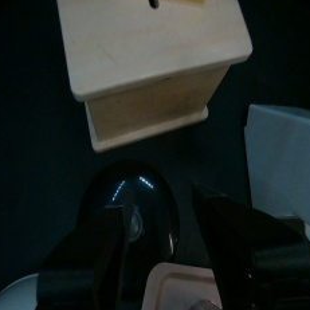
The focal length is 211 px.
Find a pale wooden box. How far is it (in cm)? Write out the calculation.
Pixel: (155, 57)
Endpoints: (69, 72), (249, 42)
Span in the image = √((249 - 69)² + (72 - 42)²) = 182 px
True span ≈ 14.4 cm
Depth = focal length · true span / span in the image = 211 · 14.4 / 182 = 16.7 cm
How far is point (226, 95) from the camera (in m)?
0.29
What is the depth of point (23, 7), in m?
0.28
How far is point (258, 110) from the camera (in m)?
0.25
